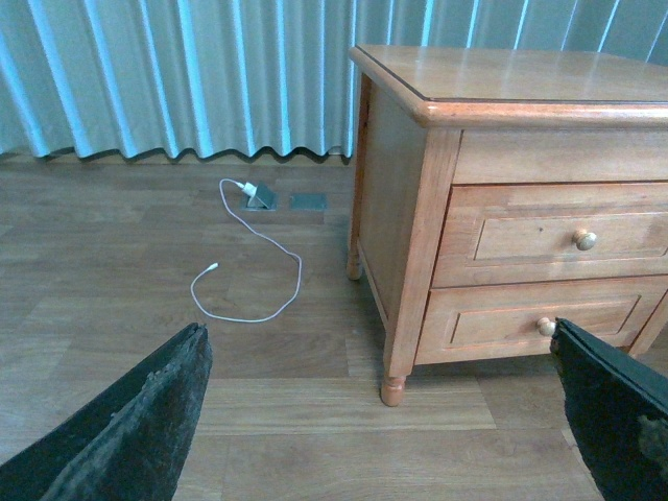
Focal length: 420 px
Of point (464,243) and point (582,296), the one farther from the camera is point (582,296).
Looking through the camera, point (247,308) is about 36 inches away.
The camera is separated from point (390,195) by 24 inches.
The Euclidean distance from point (101,343) to point (464,243) measures 28 inches.
Point (582,296) lies at a distance from point (256,76) of about 52 inches.
